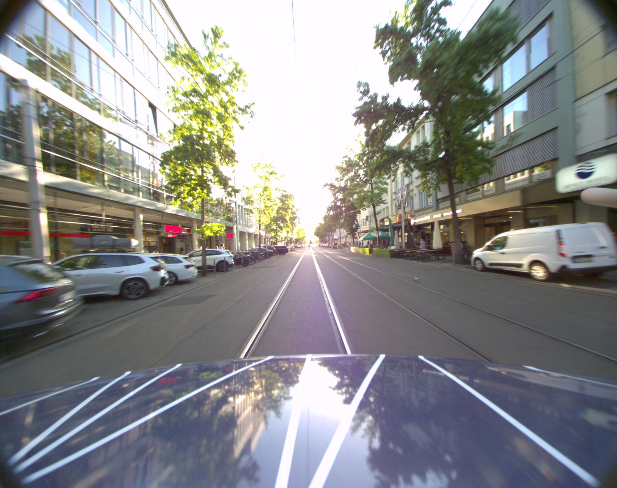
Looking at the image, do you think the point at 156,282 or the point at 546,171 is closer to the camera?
the point at 156,282

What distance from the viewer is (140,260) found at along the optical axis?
759 centimetres

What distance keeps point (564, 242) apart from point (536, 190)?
15.9 feet

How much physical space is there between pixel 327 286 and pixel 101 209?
12.1m

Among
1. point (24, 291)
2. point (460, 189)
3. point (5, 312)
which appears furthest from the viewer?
point (460, 189)

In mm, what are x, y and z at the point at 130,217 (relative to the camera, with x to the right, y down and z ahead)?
(-12181, -1980, 14690)

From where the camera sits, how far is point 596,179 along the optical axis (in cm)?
775

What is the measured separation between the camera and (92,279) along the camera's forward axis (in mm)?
6751

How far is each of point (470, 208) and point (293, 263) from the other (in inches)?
528

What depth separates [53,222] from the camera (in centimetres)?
1290

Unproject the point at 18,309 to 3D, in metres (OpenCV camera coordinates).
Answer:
(-4.73, 1.02, 3.52)

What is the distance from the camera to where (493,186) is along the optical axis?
49.0 feet

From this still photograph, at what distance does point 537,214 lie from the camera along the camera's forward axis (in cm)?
1230

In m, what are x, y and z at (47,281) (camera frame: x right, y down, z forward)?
(-5.05, 0.68, 4.18)

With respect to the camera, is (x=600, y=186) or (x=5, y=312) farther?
(x=600, y=186)

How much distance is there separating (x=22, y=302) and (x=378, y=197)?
27452 millimetres

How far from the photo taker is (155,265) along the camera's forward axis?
25.3 feet

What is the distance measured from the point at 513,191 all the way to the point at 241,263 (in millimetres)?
19282

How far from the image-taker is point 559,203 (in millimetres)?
10610

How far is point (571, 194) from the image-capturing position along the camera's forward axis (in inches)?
335

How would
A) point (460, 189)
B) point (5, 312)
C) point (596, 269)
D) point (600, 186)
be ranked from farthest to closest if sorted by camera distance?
point (460, 189) > point (600, 186) > point (596, 269) > point (5, 312)

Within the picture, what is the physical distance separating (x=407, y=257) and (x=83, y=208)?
22.3 m

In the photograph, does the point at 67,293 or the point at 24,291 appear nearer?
the point at 24,291
